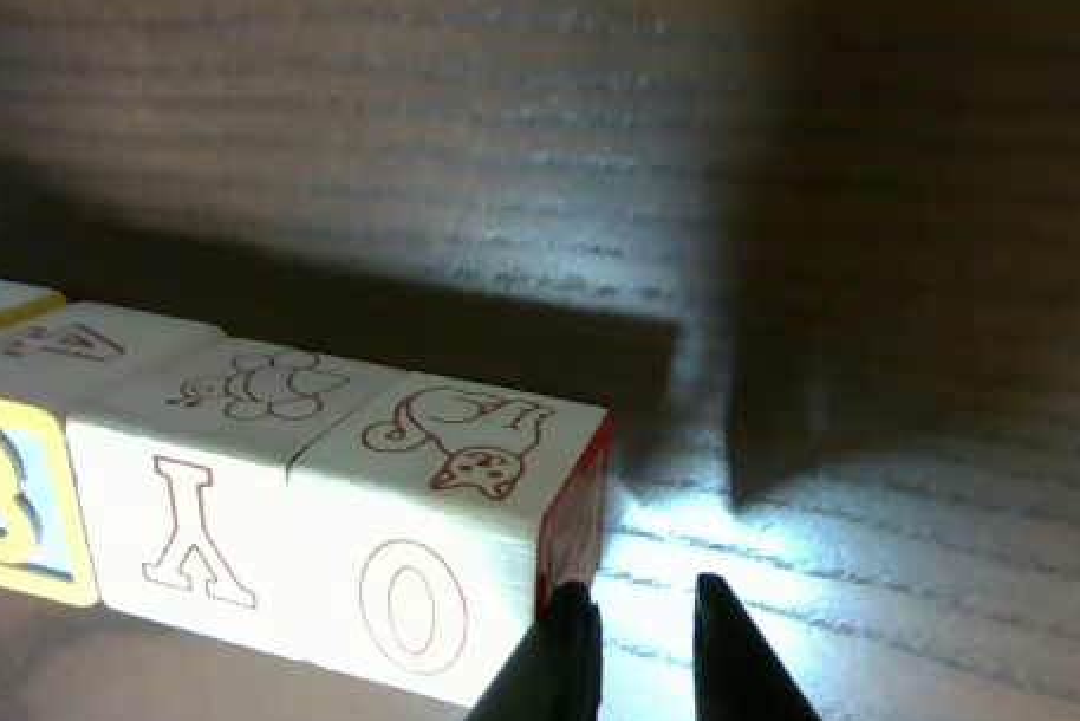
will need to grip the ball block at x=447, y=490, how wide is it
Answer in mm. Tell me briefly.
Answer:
The true width of the ball block at x=447, y=490 is 38 millimetres.
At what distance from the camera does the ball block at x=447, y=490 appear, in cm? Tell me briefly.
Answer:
The estimated depth of the ball block at x=447, y=490 from the camera is 8.7 centimetres.
